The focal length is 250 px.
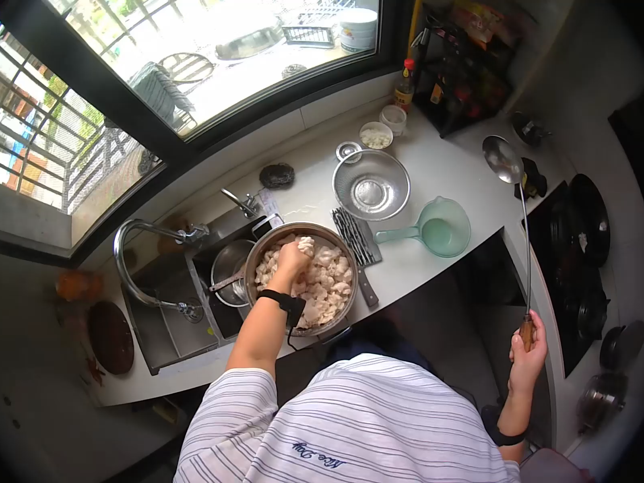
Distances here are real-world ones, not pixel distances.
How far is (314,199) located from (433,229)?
1.256 ft

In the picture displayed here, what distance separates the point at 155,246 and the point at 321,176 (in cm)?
62.5

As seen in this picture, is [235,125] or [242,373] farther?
[235,125]

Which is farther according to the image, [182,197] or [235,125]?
[182,197]

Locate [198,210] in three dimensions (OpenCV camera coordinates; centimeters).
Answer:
(-42.7, -10.6, 78.0)

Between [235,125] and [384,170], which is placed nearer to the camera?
[235,125]

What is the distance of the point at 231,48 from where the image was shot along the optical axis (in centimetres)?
70.3

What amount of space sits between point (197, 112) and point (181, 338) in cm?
96.0

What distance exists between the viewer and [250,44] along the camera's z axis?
701mm

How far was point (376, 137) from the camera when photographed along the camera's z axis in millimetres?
729

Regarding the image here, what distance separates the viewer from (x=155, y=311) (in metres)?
0.891

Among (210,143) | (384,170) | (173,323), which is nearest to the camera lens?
(210,143)

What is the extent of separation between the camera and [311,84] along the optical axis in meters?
0.617

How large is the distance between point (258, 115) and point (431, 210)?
1.851ft

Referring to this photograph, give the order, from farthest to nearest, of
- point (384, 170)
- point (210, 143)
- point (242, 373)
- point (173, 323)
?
point (173, 323), point (384, 170), point (210, 143), point (242, 373)

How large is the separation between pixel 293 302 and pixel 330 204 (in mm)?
350

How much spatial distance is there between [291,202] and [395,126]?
43.8cm

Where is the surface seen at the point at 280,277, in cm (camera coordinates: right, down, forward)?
(-9.1, 7.9, 53.1)

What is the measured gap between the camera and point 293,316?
53.3cm

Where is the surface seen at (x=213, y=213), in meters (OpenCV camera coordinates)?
(-0.369, -0.094, 0.787)

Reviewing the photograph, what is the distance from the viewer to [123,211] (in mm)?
596

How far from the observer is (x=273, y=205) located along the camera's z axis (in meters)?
0.780

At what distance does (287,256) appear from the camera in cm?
58.7
